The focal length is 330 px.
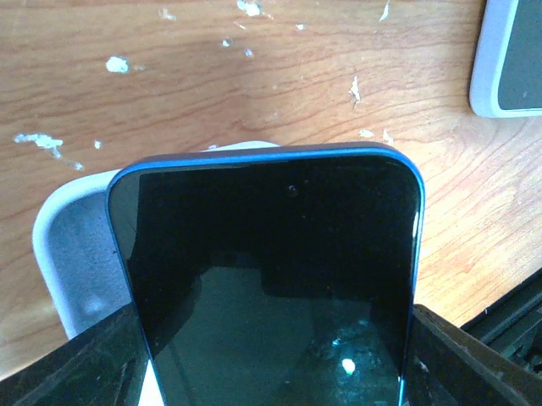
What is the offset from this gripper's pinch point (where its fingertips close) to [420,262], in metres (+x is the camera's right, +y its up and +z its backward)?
(0.080, 0.003, -0.082)

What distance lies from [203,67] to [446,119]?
0.387 ft

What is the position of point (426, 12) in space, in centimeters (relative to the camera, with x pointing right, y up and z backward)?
(6.2, 7.5, -12.8)

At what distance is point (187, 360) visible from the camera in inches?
3.54

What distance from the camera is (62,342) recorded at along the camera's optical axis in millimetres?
95

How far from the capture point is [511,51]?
5.54 inches

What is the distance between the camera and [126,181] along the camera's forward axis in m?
0.073

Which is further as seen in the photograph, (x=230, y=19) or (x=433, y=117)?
(x=433, y=117)

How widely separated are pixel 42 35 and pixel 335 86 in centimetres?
8.6

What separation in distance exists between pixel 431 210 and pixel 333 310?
0.361ft

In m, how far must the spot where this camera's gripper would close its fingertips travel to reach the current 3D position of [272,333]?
0.008

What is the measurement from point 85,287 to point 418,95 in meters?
0.142

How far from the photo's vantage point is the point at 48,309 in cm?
9.1

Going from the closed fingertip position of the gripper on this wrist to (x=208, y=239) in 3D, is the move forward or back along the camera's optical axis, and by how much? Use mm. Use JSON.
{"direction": "back", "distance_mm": 17}

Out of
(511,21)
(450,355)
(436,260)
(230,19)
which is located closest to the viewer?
(450,355)

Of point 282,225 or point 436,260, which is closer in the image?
point 282,225

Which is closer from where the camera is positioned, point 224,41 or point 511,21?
point 224,41

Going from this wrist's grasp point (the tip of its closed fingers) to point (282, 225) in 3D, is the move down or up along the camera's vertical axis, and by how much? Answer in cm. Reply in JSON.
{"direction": "up", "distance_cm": 3.0}

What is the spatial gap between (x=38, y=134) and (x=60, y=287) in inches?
1.58

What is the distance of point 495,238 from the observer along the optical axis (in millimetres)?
213

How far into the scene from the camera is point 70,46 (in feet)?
0.251

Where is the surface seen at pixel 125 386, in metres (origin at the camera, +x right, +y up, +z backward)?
(-0.036, -0.046, -0.082)

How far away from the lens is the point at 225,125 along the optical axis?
10.1 centimetres

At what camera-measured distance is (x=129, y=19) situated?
0.265 feet

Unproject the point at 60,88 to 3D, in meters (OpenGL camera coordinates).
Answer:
(-0.049, 0.028, -0.078)

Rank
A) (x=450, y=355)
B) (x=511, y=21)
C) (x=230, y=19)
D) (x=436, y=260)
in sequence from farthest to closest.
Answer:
1. (x=436, y=260)
2. (x=511, y=21)
3. (x=230, y=19)
4. (x=450, y=355)

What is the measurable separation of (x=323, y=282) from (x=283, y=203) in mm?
23
